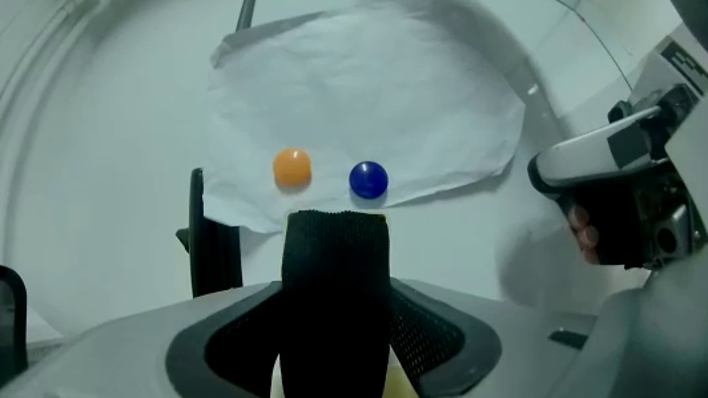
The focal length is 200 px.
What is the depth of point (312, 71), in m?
0.168
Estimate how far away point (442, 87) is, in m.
0.156
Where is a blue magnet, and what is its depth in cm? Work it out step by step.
Position in the image: (369, 181)
Edges: (349, 180), (387, 180)
Span in the image = 387 - 349 = 38 px
Real span ≈ 2.8 cm
Distance = focal length * real span / span in the image = 200 * 2.8 / 38 = 14.7 cm
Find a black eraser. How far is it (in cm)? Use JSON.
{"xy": [333, 248], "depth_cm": 9.0}
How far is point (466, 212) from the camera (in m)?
0.144
